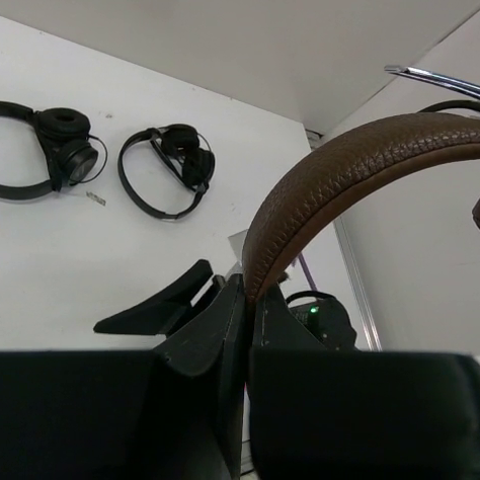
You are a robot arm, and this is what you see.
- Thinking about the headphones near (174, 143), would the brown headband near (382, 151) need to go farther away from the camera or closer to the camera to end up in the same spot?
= farther
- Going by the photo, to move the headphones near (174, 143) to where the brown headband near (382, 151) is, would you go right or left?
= right
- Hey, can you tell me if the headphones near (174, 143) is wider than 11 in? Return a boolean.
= false
